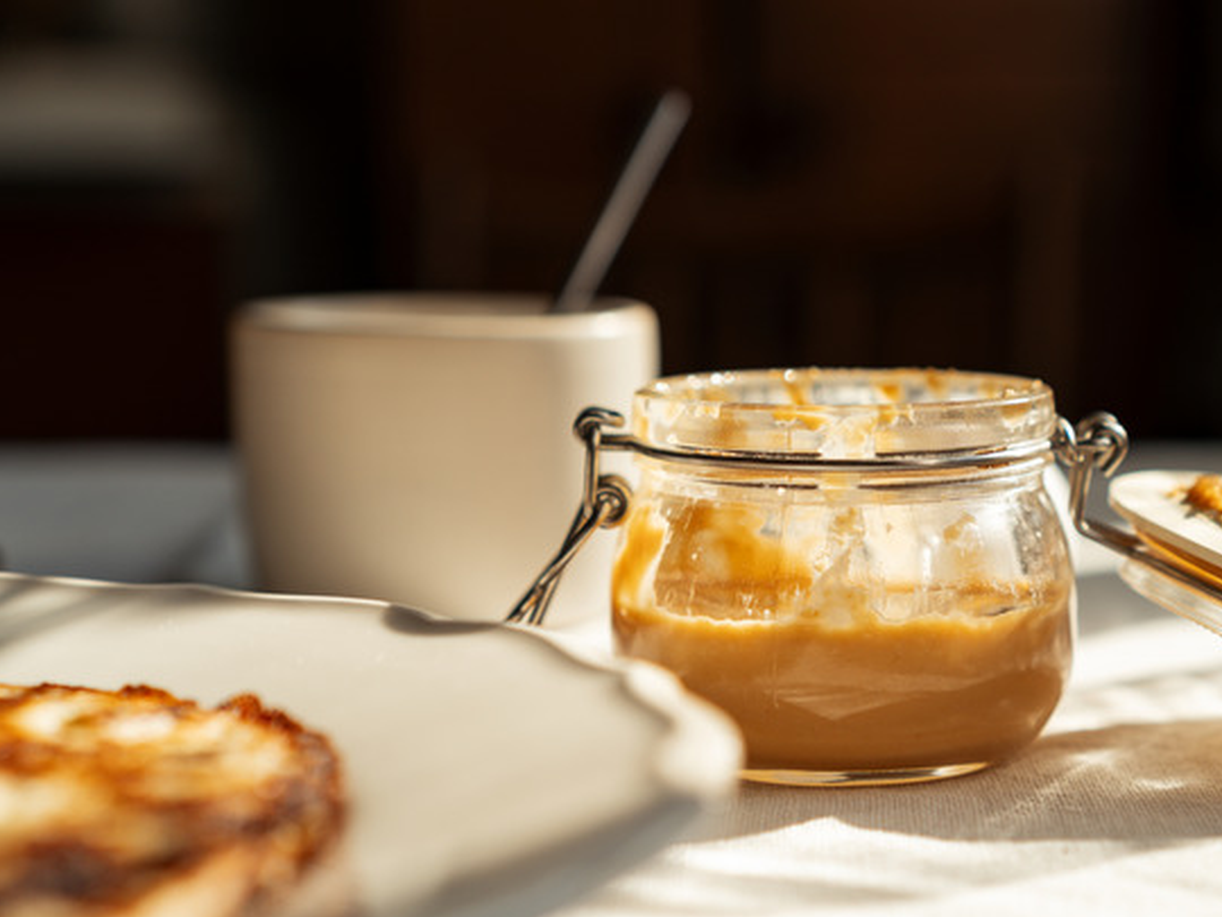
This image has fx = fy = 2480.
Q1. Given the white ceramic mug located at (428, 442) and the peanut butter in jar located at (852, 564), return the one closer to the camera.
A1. The peanut butter in jar

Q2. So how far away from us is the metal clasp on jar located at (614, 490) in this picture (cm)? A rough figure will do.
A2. 46 centimeters

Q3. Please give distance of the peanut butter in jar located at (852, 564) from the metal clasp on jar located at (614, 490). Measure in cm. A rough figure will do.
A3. 6 centimeters

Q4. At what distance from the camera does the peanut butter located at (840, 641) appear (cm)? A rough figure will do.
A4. 42 centimeters

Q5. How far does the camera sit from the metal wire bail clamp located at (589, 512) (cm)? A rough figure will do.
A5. 46 centimeters

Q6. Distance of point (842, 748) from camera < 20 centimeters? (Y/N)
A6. N

